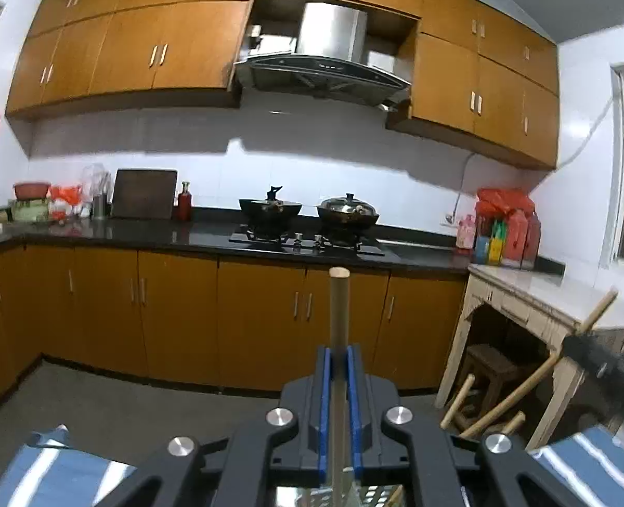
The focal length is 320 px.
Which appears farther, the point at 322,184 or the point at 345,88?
the point at 322,184

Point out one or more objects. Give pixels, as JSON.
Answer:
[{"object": "wooden chopstick", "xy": [338, 312]}, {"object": "blue striped cloth", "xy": [54, 483]}]

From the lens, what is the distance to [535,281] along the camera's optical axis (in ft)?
3.99

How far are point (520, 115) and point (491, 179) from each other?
0.56m

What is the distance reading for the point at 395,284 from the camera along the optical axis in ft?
4.66

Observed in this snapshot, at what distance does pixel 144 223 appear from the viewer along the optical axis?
62.77 inches

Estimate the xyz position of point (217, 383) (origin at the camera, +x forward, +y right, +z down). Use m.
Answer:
(1.456, -0.486, 0.639)

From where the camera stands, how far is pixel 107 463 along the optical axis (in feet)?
1.10

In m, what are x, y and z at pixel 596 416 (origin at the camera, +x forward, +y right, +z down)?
(1.053, 1.562, 0.882)

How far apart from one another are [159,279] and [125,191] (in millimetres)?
779

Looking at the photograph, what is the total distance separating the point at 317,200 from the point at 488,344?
4.052ft

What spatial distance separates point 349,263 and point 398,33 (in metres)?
1.47

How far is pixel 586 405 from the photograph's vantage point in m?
1.16

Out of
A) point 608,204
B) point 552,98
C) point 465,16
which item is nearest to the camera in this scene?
point 608,204

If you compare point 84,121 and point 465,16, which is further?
point 84,121

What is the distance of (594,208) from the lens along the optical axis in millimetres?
1297

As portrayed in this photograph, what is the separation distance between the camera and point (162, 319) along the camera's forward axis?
1345mm

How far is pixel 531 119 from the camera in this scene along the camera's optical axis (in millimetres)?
1525
